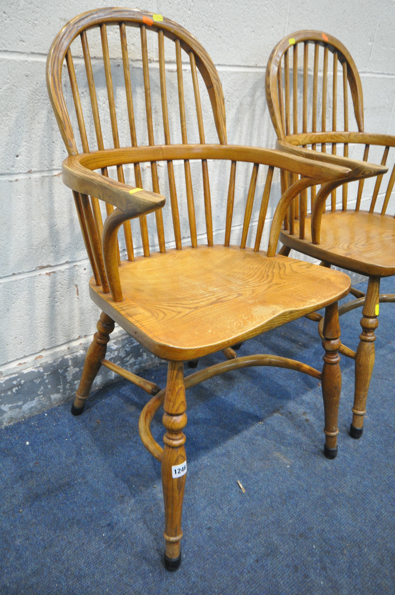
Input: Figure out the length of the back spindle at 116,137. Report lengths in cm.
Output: 47.0 cm
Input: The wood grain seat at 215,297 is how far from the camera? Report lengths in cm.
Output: 103.1 cm
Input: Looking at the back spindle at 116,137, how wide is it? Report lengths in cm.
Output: 1.1 cm
